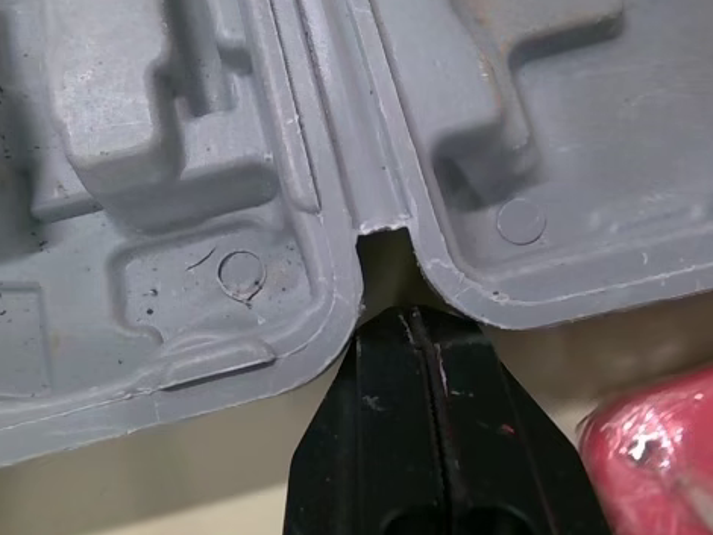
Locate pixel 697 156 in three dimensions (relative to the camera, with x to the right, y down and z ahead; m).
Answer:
(0.060, -0.019, 0.103)

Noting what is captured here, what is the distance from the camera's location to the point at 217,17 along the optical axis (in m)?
0.094

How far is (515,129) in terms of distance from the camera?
9.2 centimetres

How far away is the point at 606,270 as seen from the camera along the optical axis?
0.257 ft

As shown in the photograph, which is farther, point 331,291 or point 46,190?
point 46,190

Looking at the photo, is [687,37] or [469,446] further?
[687,37]

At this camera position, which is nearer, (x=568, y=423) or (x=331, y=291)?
(x=331, y=291)

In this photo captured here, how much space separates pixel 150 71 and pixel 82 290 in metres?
0.039

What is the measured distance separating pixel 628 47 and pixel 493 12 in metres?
0.028

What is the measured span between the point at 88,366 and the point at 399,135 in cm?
6.3

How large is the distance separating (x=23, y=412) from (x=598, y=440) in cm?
8.5

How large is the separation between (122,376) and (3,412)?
0.017 m

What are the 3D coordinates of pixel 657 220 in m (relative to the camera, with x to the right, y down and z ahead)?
(0.051, -0.008, 0.099)

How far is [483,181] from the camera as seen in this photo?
3.70 inches

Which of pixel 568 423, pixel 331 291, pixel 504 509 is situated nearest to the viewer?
pixel 504 509

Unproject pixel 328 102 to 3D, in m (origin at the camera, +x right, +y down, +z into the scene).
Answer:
(-0.004, -0.025, 0.089)

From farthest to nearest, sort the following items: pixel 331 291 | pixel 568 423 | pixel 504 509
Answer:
pixel 568 423
pixel 331 291
pixel 504 509

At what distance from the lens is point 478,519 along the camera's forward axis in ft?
0.187

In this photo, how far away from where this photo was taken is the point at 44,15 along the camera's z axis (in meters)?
0.097

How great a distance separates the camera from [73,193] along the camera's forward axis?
103 millimetres

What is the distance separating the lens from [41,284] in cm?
10.3

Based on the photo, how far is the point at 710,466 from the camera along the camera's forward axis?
84 mm

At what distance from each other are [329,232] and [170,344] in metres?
0.031
